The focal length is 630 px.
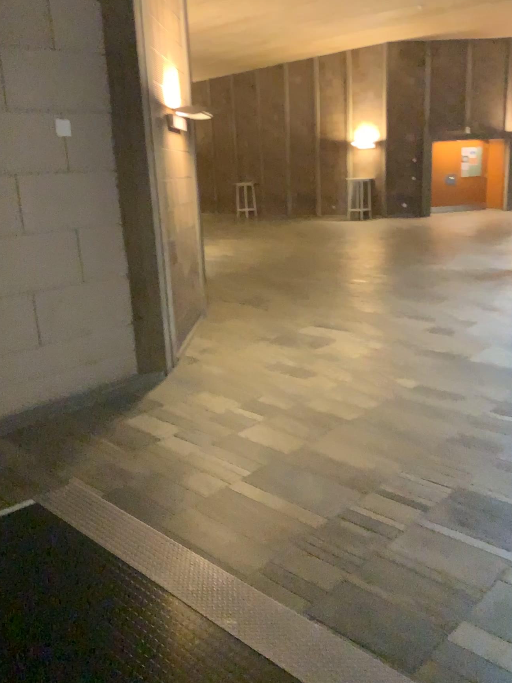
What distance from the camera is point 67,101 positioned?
433 centimetres

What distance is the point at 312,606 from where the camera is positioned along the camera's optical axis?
2371 millimetres

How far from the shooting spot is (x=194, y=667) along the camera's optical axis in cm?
207

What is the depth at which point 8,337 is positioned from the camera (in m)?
4.28

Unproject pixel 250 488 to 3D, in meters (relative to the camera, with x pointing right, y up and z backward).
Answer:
(-0.03, -0.77, -3.28)

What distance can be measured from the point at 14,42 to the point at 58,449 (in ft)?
8.61

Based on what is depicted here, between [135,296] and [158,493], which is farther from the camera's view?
[135,296]

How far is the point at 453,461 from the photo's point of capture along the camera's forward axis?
347 centimetres

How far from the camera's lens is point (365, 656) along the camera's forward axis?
212 cm

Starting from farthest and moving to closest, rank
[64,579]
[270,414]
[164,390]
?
[164,390], [270,414], [64,579]

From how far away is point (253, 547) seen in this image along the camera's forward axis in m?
2.76

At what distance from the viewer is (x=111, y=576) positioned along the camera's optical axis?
8.39ft

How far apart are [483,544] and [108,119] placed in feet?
12.3

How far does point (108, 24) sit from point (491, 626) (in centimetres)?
437

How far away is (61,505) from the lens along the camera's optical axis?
10.4 ft

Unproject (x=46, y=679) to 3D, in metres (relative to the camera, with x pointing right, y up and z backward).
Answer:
(-0.67, -1.09, -2.01)

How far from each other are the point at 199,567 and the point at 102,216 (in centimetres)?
295

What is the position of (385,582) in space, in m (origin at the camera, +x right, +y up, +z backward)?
(0.51, -0.95, -2.50)

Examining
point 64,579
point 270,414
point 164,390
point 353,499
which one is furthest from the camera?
point 164,390

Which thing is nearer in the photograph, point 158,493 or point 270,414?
point 158,493

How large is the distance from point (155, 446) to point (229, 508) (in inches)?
35.0

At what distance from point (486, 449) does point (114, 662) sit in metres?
2.37

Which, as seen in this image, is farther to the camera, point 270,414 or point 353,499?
point 270,414
